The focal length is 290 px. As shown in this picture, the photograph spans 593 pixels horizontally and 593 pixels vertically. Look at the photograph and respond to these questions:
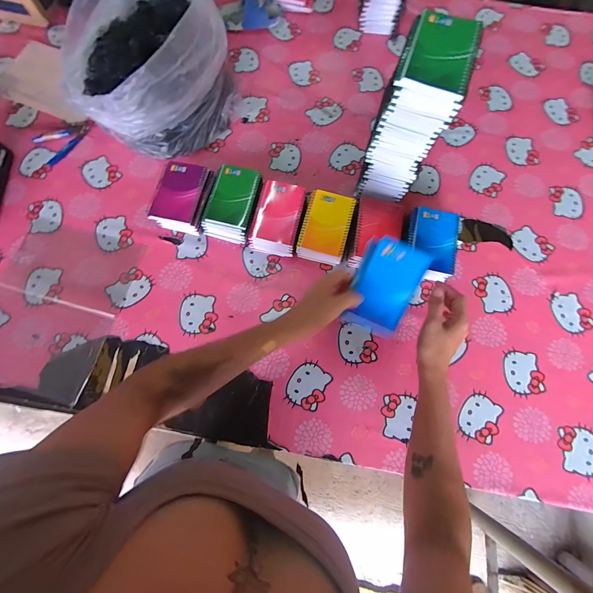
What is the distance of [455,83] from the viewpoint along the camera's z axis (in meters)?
0.38

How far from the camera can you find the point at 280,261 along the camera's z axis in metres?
0.61

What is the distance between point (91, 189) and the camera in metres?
0.66

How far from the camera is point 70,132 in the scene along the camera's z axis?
696 millimetres

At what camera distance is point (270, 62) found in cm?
76.7

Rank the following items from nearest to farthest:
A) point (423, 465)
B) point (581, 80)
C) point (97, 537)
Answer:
point (97, 537)
point (423, 465)
point (581, 80)

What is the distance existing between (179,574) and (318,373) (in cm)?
38.5

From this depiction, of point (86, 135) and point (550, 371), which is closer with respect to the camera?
point (550, 371)

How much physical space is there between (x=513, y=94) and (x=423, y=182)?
379 mm

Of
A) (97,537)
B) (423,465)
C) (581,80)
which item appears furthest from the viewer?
(581,80)

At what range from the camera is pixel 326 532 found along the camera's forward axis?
0.28 m

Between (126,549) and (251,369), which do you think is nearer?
(126,549)

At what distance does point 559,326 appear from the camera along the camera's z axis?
0.59 meters

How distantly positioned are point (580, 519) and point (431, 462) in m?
1.64

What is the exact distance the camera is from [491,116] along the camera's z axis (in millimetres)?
731

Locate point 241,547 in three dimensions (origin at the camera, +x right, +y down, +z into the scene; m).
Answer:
(-0.046, 0.208, 0.242)

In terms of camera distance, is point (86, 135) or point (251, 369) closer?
point (251, 369)

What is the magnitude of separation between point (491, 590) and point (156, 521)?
1.49 meters

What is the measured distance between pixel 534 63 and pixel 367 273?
84.6 centimetres

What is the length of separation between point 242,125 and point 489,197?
602mm

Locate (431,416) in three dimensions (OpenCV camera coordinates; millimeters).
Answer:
(190, 170, 413)

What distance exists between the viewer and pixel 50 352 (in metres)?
0.56

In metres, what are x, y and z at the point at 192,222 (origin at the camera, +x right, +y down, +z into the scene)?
(-0.208, -0.147, 0.584)
